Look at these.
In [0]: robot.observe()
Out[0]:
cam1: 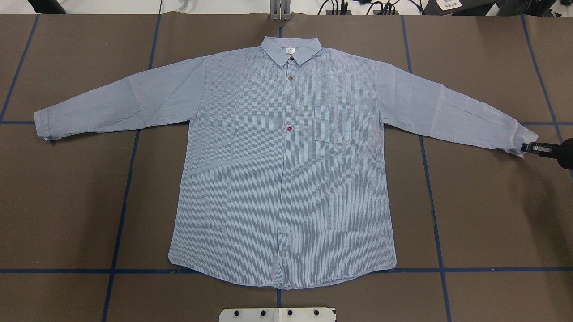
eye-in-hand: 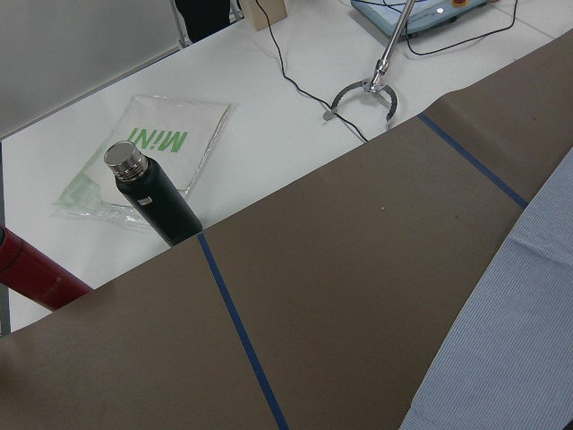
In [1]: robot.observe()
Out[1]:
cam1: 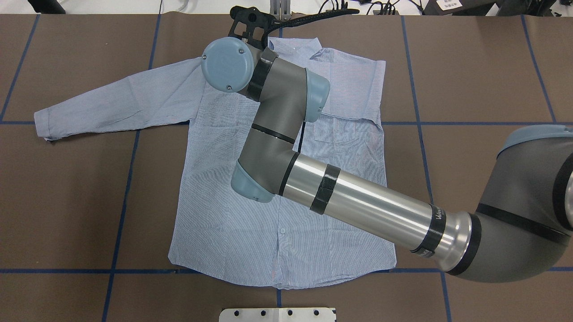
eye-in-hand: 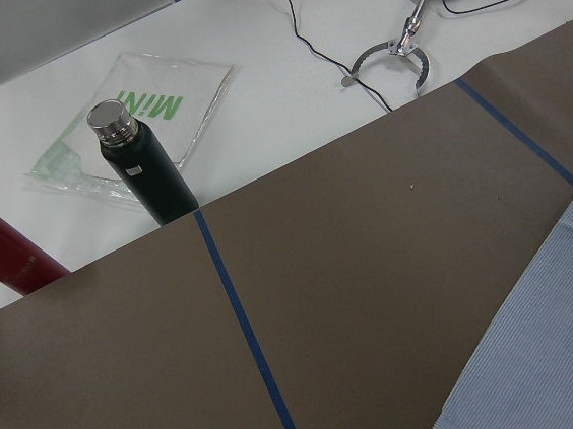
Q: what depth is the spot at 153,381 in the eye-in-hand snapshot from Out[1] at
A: Around 50.7 centimetres
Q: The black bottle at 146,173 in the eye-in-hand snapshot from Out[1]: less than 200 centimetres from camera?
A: Yes
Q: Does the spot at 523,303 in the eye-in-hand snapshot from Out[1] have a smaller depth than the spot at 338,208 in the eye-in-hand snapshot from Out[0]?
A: Yes
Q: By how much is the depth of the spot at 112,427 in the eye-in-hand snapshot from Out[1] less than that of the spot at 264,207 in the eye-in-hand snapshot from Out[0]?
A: 15.0 centimetres
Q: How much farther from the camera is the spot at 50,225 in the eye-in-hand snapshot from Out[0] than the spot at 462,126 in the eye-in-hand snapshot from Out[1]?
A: 26.0 centimetres
